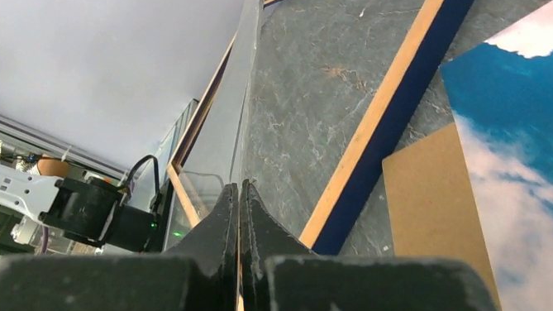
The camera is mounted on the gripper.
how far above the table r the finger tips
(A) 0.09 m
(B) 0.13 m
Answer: A
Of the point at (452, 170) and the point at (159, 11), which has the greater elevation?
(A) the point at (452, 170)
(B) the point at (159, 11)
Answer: B
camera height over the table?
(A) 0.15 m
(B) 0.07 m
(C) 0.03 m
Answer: A
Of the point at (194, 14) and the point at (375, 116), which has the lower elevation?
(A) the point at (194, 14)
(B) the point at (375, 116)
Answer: B
